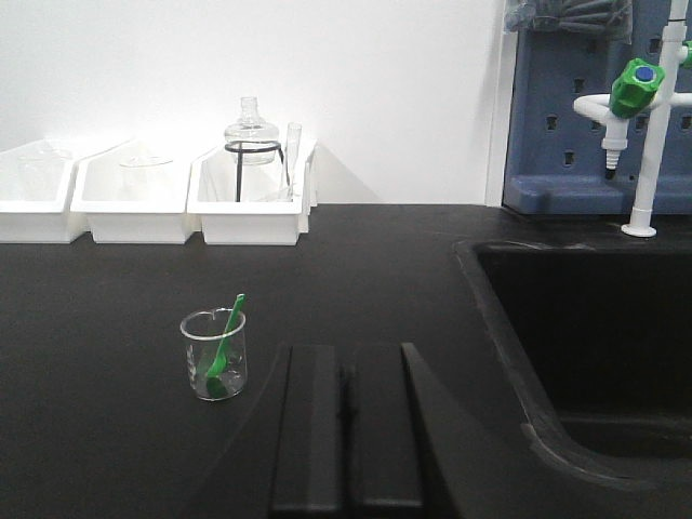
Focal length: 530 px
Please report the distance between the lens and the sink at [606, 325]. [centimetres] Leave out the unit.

72.5

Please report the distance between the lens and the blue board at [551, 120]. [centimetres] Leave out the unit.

83.5

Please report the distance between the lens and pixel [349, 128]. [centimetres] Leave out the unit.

88.3

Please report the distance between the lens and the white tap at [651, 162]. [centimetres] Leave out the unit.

71.9

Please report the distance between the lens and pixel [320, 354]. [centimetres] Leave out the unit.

11.1

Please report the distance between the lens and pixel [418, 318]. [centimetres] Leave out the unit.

54.2

